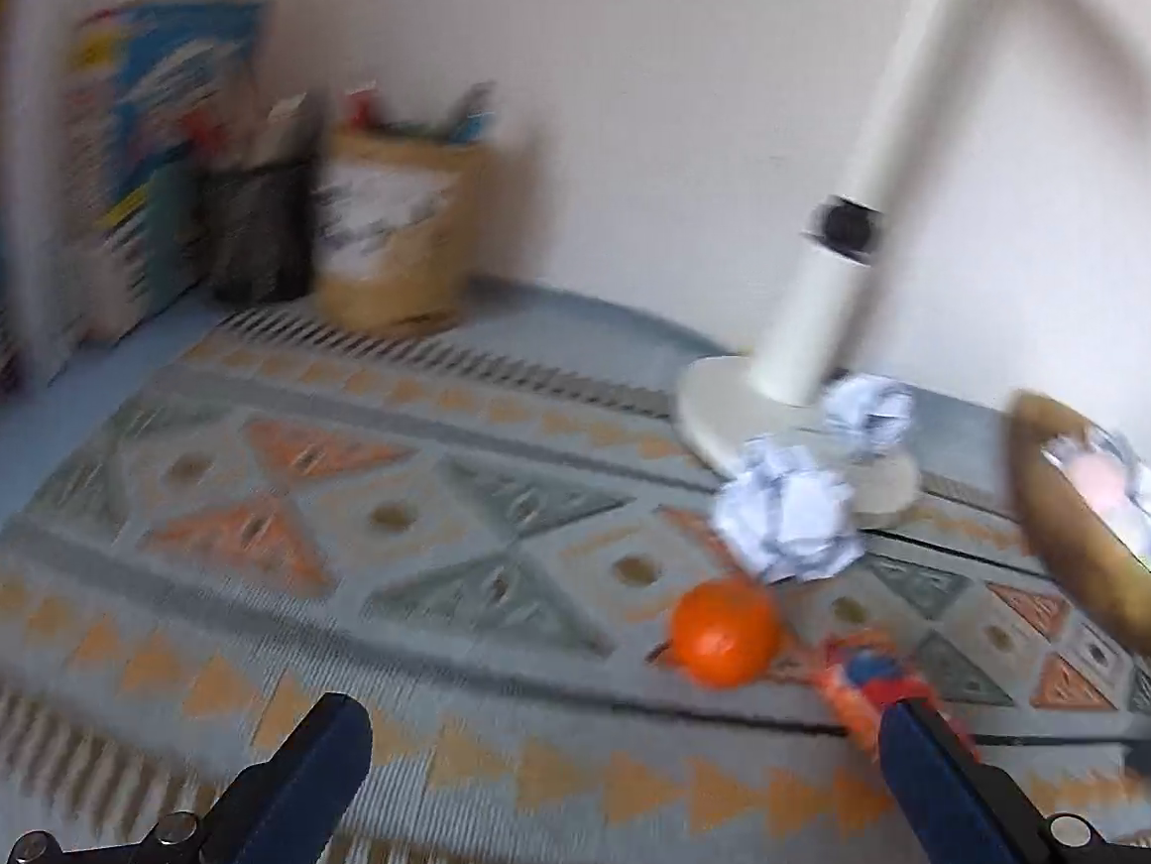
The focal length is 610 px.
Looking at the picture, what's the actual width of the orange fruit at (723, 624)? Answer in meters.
0.037 meters
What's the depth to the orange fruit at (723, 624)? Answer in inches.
7.5 inches
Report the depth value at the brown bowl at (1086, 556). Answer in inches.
10.5 inches
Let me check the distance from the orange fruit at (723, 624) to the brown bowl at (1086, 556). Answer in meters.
0.240 meters
